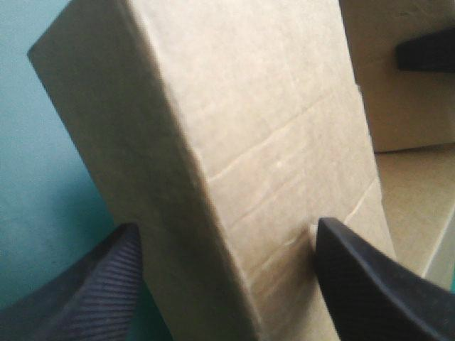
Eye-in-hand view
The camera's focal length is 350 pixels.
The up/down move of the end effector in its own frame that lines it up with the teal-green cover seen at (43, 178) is 5.5 cm down.
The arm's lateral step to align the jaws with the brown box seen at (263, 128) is 1.1 cm to the right.
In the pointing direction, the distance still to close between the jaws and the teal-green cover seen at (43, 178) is 17.5 cm.
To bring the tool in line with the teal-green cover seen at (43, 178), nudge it left.
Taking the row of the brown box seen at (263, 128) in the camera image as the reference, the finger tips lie below it.
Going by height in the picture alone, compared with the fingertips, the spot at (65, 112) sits higher.
